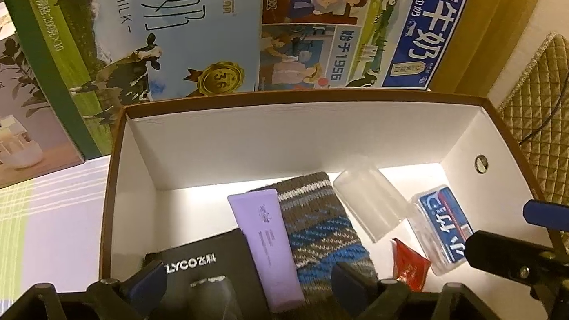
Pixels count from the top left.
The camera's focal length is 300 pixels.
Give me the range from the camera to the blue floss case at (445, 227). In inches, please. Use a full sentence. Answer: Looking through the camera, the blue floss case at (445, 227) is about 9.9 inches away.
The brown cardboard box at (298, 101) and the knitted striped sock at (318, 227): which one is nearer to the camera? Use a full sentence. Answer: Comparing how far the brown cardboard box at (298, 101) and the knitted striped sock at (318, 227) are from the camera, the nearer is the brown cardboard box.
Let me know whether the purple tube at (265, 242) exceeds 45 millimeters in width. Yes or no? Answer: no
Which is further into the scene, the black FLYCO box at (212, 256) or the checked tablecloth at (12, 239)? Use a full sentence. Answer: From the camera's viewpoint, the farther of the black FLYCO box at (212, 256) and the checked tablecloth at (12, 239) is the checked tablecloth.
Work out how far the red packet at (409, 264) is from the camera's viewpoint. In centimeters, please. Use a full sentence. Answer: Looking through the camera, the red packet at (409, 264) is about 24.3 centimeters away.
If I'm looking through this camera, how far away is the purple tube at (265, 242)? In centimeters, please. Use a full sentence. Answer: In this image, the depth of the purple tube at (265, 242) is roughly 23.7 centimeters.
